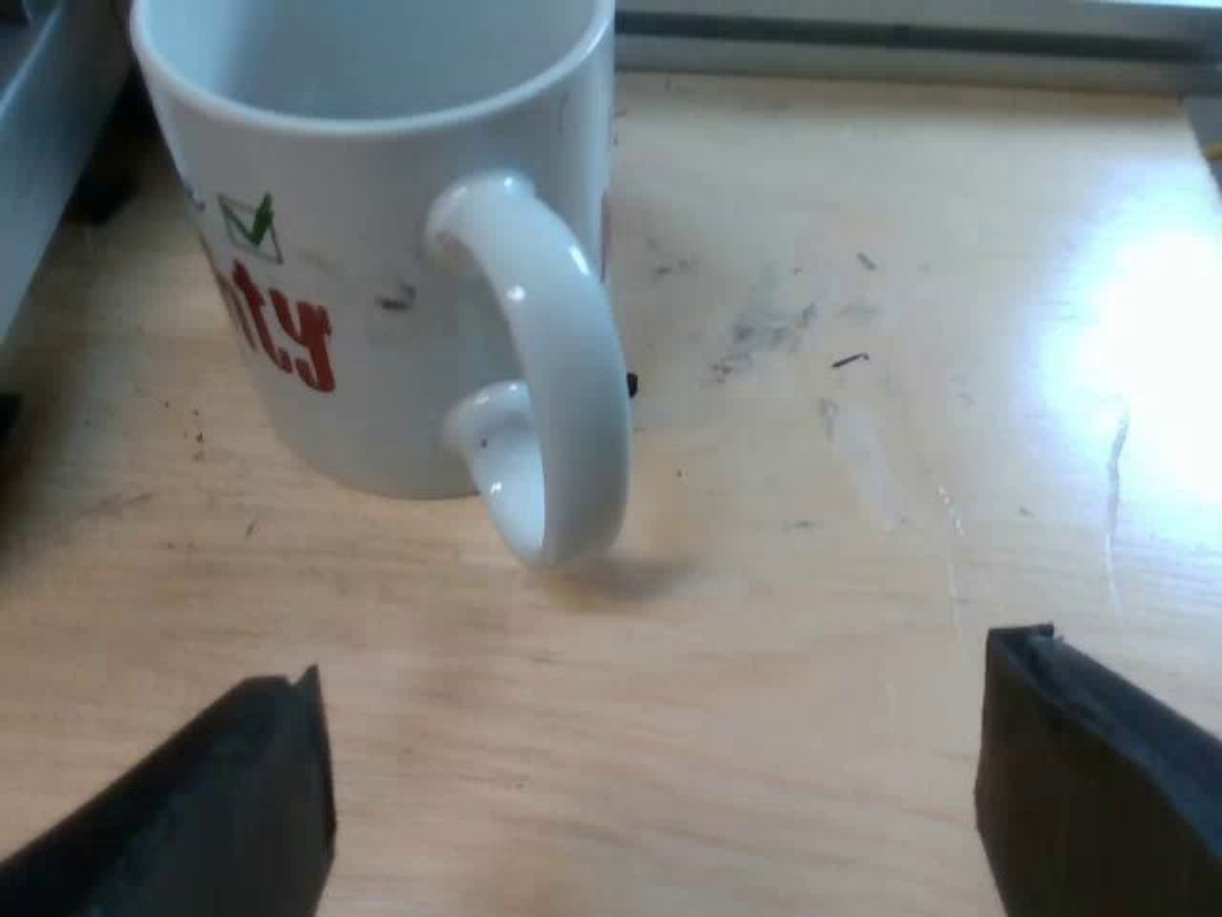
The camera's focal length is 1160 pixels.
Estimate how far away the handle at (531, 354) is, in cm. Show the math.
True span: about 6.7 cm
Opposite edges: (518, 176), (548, 562)
Apparent span = sqrt((548 - 518)^2 + (562 - 176)^2) = 387 px
Depth = focal length * true span / apparent span = 1160 * 6.7 / 387 = 20.1 cm
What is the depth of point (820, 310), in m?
0.295
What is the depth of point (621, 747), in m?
0.218
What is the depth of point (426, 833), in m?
0.207
